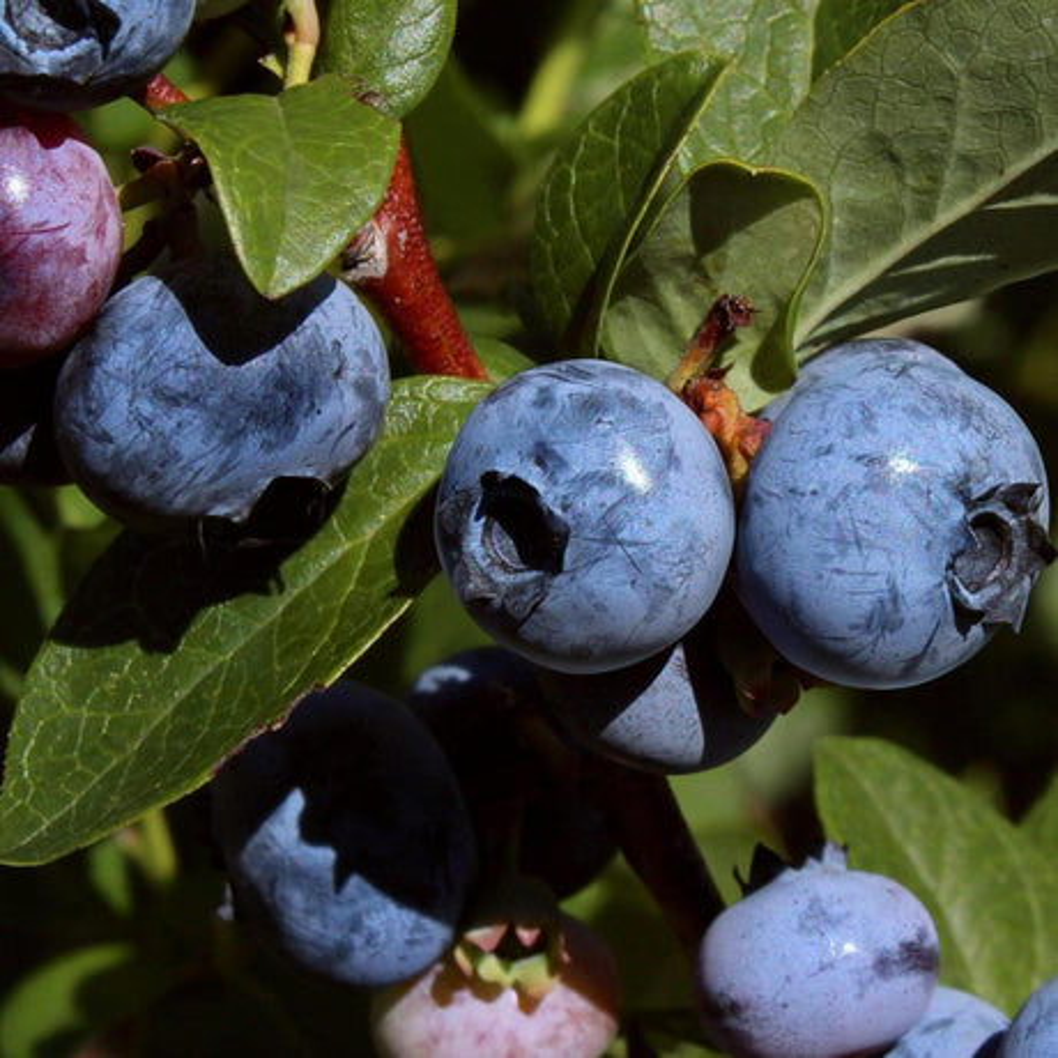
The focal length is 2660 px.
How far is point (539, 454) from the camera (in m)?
0.113
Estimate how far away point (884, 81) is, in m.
0.125
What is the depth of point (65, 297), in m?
0.115
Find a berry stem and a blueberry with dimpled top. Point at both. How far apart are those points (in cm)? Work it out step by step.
Berry stem: pixel (410, 281), depth: about 13.0 cm
Blueberry with dimpled top: pixel (217, 394), depth: about 11.6 cm
Offset across the image: about 1.0 cm
Depth offset = 13.0 - 11.6 = 1.4 cm
Straight-line distance = sqrt(offset across the image^2 + depth offset^2) = sqrt(1.0^2 + 1.4^2) = 1.7 cm
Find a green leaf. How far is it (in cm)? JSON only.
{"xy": [610, 192], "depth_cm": 12.6}
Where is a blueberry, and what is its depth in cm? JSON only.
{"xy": [888, 518], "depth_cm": 11.3}
